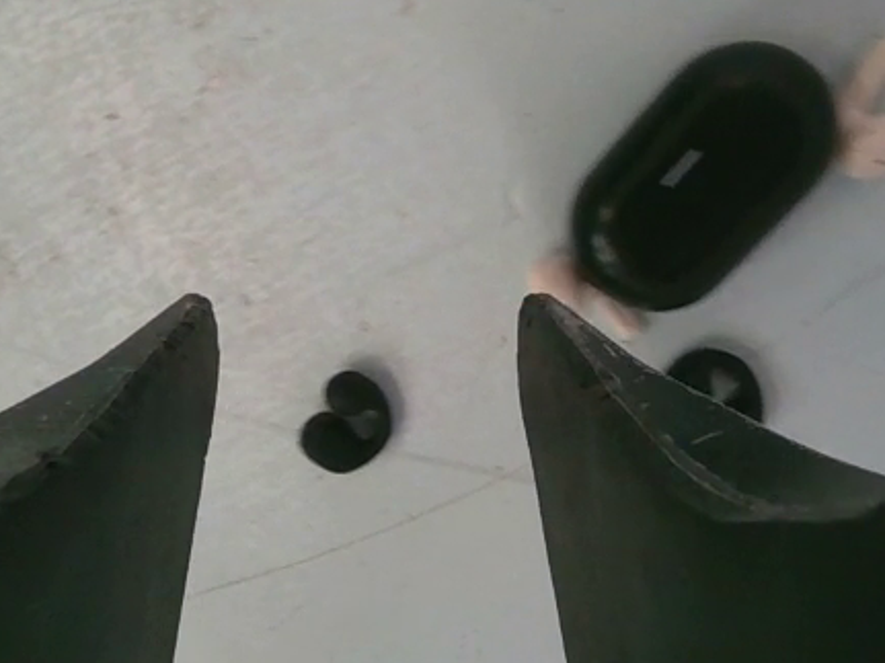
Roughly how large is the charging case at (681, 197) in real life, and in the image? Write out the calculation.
Physical size ≈ 6.6 cm
Endpoints: (596, 287), (808, 64)
Apparent size = √((808 − 596)² + (287 − 64)²) = 308 px
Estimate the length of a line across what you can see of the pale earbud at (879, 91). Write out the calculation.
Physical size ≈ 3.0 cm
Endpoints: (879, 42), (879, 177)
Apparent size = 177 − 42 = 135 px
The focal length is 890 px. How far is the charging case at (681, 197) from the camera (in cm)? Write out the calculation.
Distance from the camera = focal length × physical size ÷ apparent size = 890 × 6.6 ÷ 308 = 19.1 cm
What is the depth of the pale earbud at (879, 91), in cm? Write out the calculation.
Distance from the camera = focal length × physical size ÷ apparent size = 890 × 3.0 ÷ 135 = 19.8 cm
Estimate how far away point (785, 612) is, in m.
0.05
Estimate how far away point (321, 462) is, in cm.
23.2
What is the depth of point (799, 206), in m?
0.21
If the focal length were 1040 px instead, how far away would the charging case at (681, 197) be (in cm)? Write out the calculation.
Distance from the camera = focal length × physical size ÷ apparent size = 1040 × 6.6 ÷ 308 = 22.3 cm
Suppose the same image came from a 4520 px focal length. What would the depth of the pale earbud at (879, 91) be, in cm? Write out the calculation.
Distance from the camera = focal length × physical size ÷ apparent size = 4520 × 3.0 ÷ 135 = 100.4 cm
